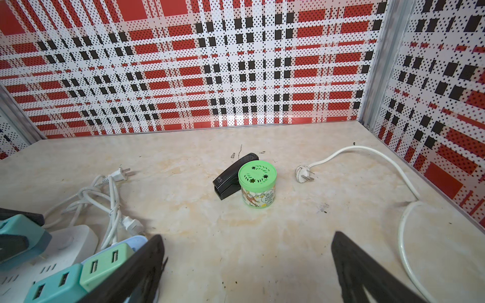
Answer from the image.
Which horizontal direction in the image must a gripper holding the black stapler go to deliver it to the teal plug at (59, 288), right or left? left
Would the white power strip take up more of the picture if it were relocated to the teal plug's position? yes
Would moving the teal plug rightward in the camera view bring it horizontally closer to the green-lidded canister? yes
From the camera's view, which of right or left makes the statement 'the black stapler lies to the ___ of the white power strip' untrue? left
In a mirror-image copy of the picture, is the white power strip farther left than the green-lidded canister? no
